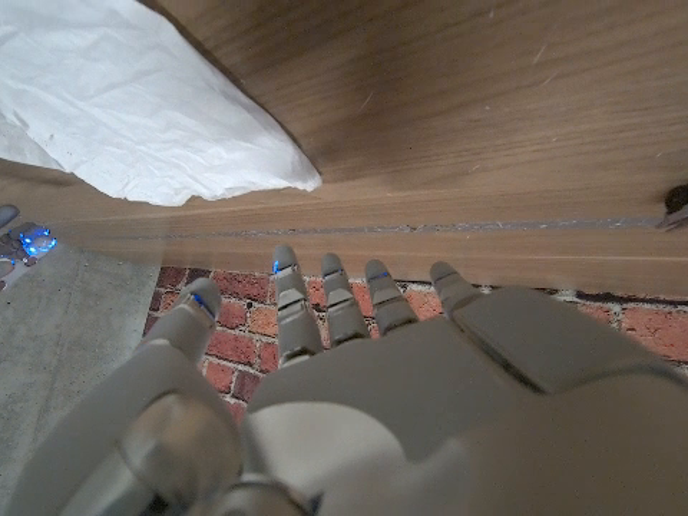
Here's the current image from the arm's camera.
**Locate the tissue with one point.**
[96, 92]

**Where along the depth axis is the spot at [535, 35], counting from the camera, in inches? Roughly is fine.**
~5 inches

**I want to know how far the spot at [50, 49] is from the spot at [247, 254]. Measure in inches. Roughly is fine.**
~16 inches

